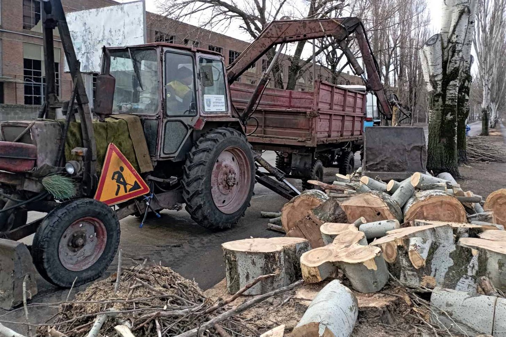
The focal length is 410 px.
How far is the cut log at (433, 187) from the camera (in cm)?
528.1
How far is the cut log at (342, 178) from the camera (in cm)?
686.3
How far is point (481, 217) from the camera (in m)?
4.629
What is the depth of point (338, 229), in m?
3.979
